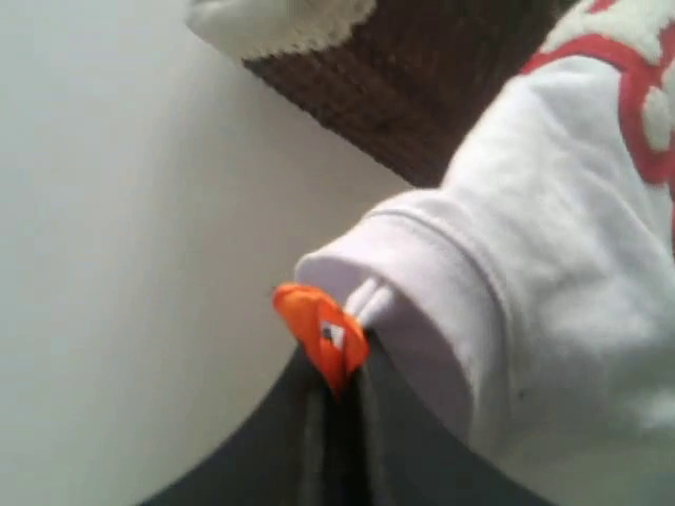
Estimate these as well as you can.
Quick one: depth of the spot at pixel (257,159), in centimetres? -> 60.2cm
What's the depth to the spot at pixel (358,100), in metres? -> 0.436m
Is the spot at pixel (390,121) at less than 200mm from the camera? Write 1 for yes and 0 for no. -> 0
